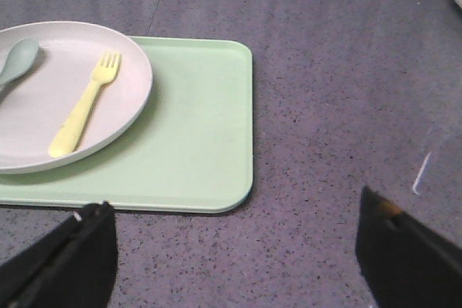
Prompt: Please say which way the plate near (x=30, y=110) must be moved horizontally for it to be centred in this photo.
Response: right

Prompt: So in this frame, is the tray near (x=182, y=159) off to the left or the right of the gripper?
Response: left

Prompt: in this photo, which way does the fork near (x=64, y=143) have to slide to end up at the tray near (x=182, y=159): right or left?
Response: right

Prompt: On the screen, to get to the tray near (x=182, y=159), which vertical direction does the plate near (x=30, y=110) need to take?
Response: down

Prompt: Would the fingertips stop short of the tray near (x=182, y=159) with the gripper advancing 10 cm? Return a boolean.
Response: true

